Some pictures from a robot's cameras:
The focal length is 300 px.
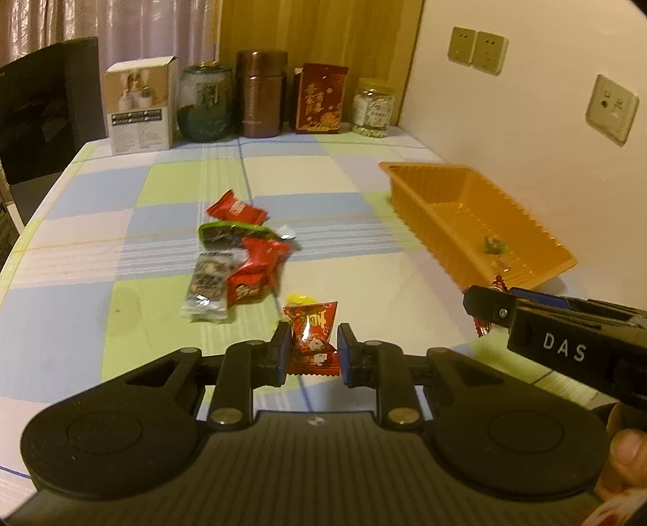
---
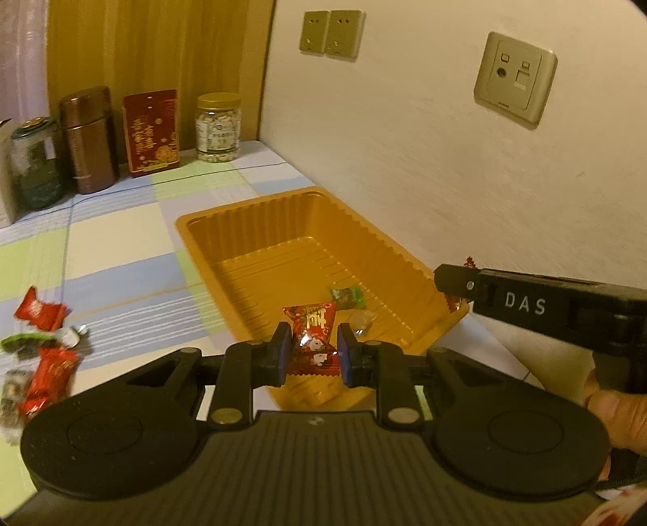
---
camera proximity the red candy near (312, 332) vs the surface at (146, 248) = The red candy near (312, 332)
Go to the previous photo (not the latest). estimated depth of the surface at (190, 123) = 54 cm
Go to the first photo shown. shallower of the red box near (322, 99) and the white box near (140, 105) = The white box
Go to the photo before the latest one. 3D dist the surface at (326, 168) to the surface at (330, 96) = 21 cm
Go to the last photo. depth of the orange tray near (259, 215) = 38 cm
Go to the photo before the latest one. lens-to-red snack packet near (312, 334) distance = 15 cm
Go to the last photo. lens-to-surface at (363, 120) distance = 44 cm
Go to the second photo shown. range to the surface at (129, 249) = 37 cm
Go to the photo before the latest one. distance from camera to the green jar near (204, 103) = 52 cm
